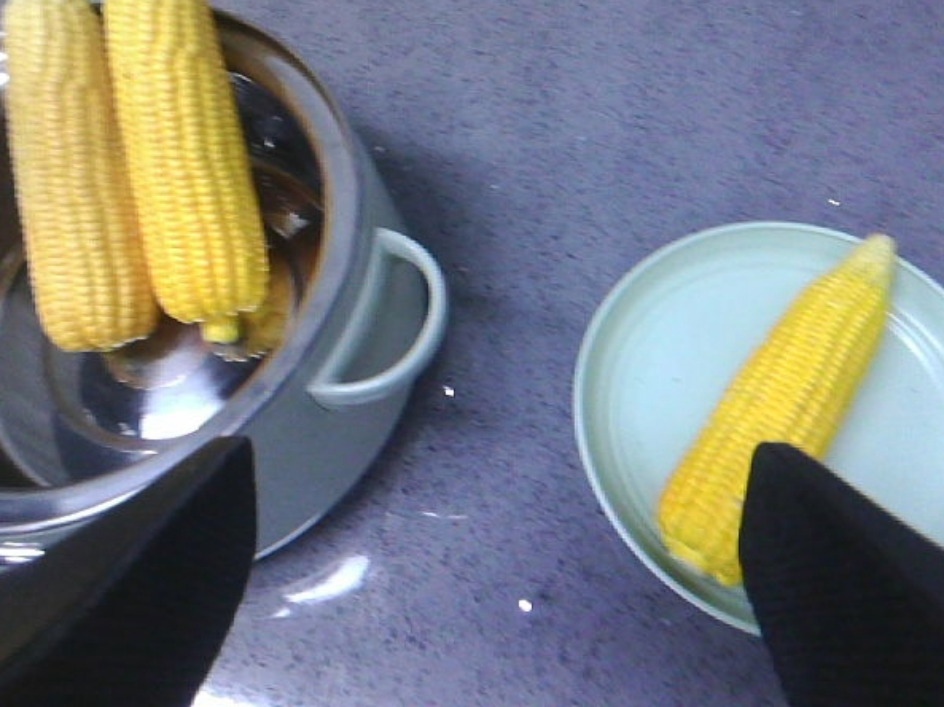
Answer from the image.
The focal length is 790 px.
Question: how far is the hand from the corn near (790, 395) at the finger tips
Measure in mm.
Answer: Close to 257mm.

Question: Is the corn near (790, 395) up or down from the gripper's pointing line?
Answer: It's down in the gripper's frame.

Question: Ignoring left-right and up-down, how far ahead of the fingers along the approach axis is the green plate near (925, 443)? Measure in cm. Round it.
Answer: Estimated 22cm.

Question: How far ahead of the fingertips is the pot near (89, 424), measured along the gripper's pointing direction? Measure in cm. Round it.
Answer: I'd say 24cm.

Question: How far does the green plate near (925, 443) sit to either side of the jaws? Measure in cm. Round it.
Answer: I'd say 20cm to the right.

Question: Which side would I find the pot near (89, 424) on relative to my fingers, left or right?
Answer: I'd say left.

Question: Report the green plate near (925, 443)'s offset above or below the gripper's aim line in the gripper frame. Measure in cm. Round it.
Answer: It's 13cm down.

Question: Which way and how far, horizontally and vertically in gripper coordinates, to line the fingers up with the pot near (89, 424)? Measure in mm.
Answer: It's 199mm to the left and 123mm down in the gripper's frame.

